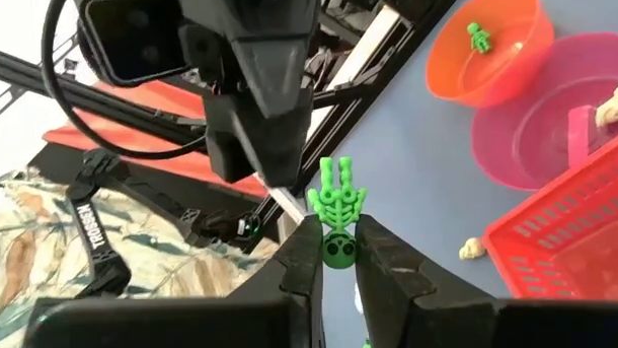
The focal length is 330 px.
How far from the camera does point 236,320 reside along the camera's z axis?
0.114 ft

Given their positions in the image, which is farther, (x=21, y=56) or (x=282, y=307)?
(x=21, y=56)

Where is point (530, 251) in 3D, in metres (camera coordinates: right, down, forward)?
(0.156, 0.054, 0.230)

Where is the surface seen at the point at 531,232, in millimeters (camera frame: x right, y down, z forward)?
(152, 40, 224)

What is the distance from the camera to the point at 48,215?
1759mm

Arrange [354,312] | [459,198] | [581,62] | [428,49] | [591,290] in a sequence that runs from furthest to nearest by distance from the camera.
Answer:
[428,49], [354,312], [459,198], [581,62], [591,290]

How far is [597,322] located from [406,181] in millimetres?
381

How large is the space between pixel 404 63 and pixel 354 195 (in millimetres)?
449

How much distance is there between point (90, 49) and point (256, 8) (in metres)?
0.098

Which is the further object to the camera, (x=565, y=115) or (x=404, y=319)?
(x=565, y=115)

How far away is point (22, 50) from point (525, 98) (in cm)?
64.9

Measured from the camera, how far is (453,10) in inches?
17.07

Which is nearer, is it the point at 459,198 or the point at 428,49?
the point at 459,198

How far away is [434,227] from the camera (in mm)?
345

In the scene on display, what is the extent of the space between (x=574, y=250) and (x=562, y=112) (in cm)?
11.1

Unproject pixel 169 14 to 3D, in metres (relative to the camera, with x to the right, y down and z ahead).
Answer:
(-0.072, -0.082, 0.169)

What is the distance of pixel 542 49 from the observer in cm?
26.6

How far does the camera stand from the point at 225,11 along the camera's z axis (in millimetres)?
122

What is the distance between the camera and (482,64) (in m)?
0.356

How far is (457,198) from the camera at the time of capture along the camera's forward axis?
331mm

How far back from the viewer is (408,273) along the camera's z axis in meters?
0.066

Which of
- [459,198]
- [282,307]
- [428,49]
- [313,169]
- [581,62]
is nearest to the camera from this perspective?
[282,307]

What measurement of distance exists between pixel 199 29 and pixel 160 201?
0.637m
